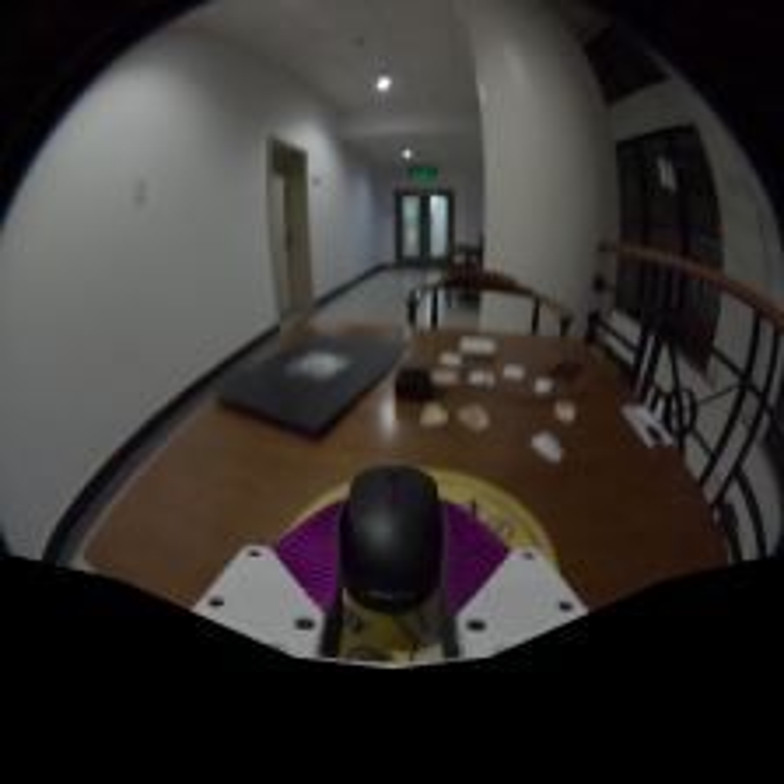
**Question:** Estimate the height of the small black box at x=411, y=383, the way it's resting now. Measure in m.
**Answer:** about 0.034m

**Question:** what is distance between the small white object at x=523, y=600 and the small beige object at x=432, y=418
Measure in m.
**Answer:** about 0.317m

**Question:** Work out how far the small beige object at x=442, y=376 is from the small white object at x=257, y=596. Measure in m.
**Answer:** about 0.444m

